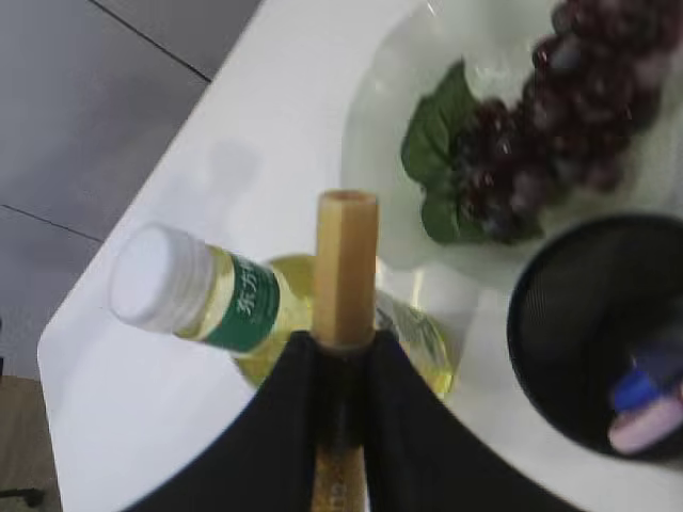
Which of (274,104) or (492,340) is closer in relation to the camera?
(492,340)

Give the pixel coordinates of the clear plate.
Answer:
(374, 129)

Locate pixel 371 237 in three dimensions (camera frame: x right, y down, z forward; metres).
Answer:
(0.006, 0.000, 0.105)

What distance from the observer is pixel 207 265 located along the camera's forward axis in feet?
0.672

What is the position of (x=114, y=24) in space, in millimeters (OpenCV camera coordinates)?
(-392, -362, 905)

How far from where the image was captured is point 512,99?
14.34 inches

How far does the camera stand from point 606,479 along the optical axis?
260 mm

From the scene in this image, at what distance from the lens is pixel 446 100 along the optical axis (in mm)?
340

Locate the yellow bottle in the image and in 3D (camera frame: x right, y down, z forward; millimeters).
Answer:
(213, 298), at (-51, 25, 206)

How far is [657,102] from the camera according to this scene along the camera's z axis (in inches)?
9.78

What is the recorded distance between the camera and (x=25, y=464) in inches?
68.84

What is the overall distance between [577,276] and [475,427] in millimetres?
133

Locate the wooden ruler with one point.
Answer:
[346,268]

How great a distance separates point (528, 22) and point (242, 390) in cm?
35.3

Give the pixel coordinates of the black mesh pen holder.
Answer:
(597,341)

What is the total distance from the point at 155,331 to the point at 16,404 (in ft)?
6.957

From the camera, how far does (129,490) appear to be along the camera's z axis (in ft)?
1.573

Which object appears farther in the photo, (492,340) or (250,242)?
(250,242)

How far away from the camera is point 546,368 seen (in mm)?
208

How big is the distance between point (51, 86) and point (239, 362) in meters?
0.851

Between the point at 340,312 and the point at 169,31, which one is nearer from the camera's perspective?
the point at 340,312
